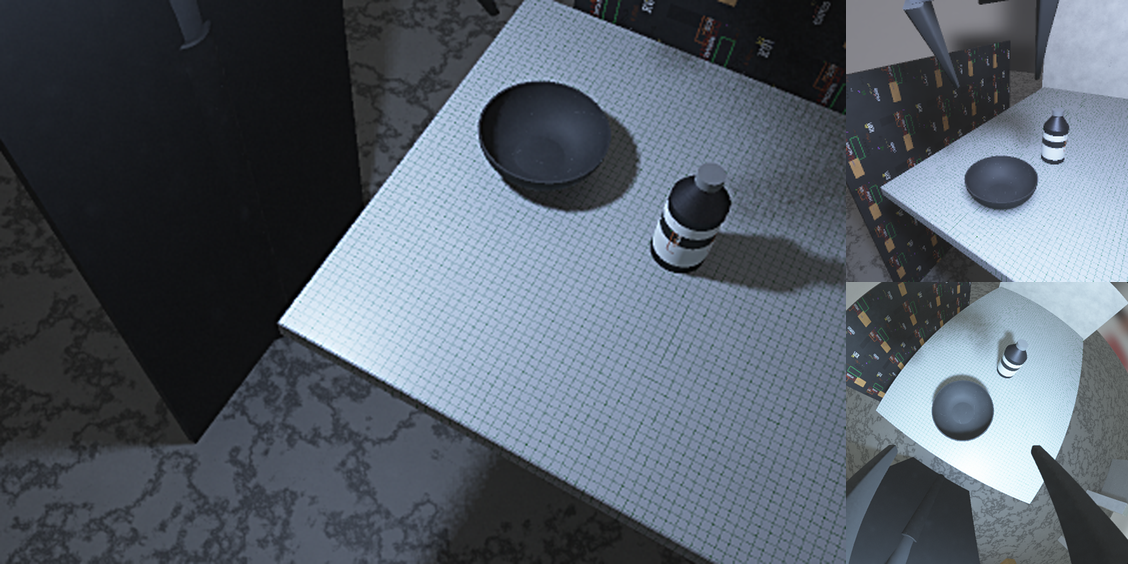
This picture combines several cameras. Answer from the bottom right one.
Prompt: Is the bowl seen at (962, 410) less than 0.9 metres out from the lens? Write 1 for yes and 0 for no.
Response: 1

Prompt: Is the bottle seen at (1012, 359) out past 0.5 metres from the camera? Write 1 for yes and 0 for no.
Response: 0

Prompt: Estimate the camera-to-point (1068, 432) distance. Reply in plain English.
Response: Maybe 1.473 metres.

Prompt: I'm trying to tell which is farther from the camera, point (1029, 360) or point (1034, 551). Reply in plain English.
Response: Point (1034, 551) sits farther back.

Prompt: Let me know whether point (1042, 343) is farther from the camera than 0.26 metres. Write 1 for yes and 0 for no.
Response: 1

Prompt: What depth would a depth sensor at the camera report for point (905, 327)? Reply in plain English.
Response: Its depth is about 0.434 metres.

